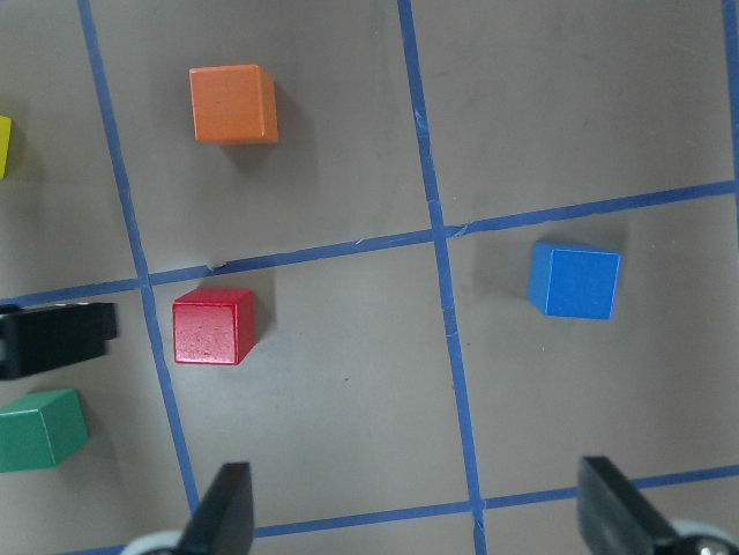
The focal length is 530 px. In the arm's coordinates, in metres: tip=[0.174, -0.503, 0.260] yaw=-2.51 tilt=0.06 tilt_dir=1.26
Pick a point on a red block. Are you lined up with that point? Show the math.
Red block: pixel (214, 318)
Where the gripper would land: (403, 308)
Gap right in the picture ≈ -0.134 m
Gap up in the picture ≈ 0.004 m
Picture right, in the arm's axes = (cos(yaw), sin(yaw)) = (cos(-2.51), sin(-2.51)) = (-0.807, -0.590)
Picture up, in the arm's axes = (-sin(yaw), cos(yaw)) = (0.590, -0.807)
Move = gap right · picture right + gap up · picture up = -0.134 · (-0.807, -0.590) + 0.004 · (0.590, -0.807) = (0.110, 0.076) m
New position = tip + move = (0.174, -0.503) + (0.110, 0.076) = (0.284, -0.427) m
Distance to move = √(0.110² + 0.076²) = 0.134 m
Lined up (within 0.02 m)? 0.134 ≥ 0.02, so no
